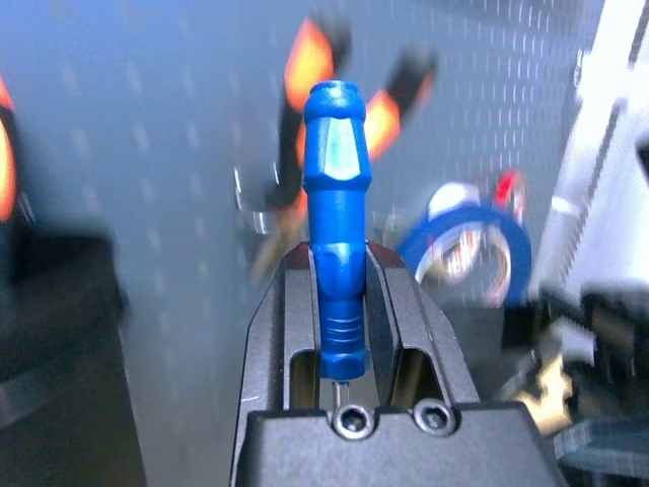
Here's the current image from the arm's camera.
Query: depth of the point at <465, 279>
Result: In this image, the depth of the point at <465, 279> is roughly 0.310 meters.
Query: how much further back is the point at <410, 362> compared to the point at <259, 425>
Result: The front-to-back separation from the point at <259, 425> back to the point at <410, 362> is 0.024 meters.
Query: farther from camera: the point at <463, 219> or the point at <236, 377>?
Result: In terms of distance to the camera, between the point at <463, 219> and the point at <236, 377> the larger belongs to the point at <463, 219>.
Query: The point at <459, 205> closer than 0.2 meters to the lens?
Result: Nope
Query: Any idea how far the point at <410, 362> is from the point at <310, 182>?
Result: A straight line from the point at <410, 362> to the point at <310, 182> would be 0.061 meters long.
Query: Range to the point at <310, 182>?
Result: In this image, the depth of the point at <310, 182> is roughly 0.120 meters.
